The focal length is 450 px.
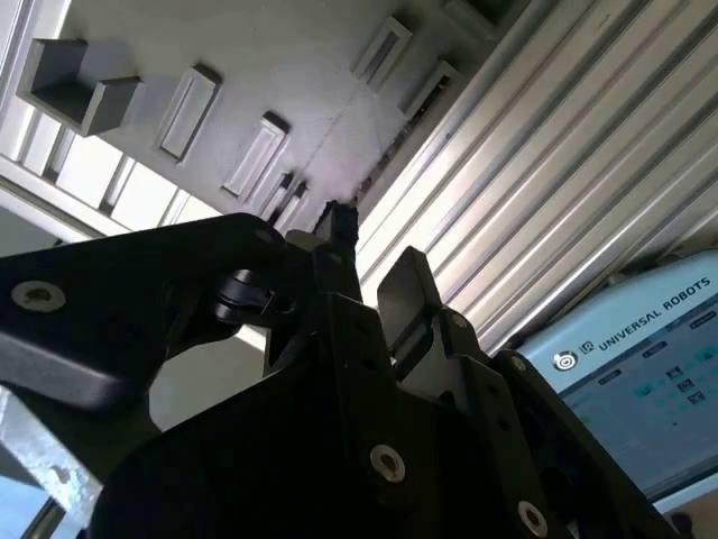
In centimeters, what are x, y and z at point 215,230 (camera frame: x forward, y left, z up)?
(10.1, 3.2, 0.9)

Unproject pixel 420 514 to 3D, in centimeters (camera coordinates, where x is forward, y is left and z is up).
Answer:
(6.3, -0.9, -3.5)

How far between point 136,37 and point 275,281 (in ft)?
0.751

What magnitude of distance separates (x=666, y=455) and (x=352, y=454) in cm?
41.6

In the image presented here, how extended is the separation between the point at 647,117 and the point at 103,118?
12.75 inches

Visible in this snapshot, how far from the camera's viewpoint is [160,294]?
79mm

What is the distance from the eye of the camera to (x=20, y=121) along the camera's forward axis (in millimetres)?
282

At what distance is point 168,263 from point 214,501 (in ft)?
0.155

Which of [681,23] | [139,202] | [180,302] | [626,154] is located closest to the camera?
[180,302]

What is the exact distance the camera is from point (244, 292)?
0.333 ft

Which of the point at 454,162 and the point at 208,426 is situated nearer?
the point at 208,426

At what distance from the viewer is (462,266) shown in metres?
0.321

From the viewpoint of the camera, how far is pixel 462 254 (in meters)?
0.317

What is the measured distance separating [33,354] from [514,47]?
0.276 meters

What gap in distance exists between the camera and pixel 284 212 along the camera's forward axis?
295mm

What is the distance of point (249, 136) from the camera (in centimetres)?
27.3

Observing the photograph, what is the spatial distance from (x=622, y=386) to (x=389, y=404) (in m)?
0.331

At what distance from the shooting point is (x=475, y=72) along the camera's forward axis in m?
0.259

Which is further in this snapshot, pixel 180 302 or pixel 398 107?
pixel 398 107

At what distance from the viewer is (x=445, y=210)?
0.991 ft

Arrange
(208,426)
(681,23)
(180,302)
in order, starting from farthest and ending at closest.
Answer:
1. (681,23)
2. (180,302)
3. (208,426)

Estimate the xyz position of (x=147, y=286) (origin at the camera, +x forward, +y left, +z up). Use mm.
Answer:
(79, 38, -3)

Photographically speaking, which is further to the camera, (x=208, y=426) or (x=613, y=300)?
(x=613, y=300)
